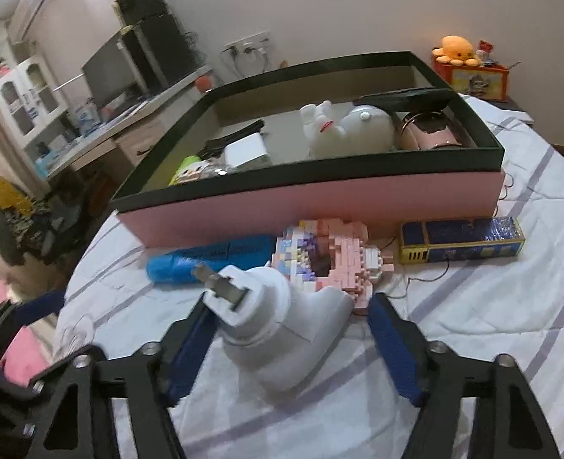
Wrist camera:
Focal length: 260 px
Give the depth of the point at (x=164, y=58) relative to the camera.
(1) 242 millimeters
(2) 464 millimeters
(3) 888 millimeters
(3)
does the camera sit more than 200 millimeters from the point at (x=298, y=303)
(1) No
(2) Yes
(1)
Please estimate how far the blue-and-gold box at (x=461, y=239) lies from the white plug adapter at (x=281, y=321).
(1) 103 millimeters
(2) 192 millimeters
(1)
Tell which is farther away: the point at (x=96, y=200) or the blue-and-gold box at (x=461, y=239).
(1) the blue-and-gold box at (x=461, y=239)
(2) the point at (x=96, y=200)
(2)
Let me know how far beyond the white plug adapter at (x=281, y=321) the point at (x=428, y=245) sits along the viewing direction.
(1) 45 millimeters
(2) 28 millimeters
(2)
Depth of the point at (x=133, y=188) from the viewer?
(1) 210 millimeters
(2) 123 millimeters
(1)
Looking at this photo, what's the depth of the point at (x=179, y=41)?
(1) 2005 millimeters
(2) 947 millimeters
(2)
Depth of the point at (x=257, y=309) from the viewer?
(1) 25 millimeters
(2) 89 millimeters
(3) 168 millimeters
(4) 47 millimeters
(2)
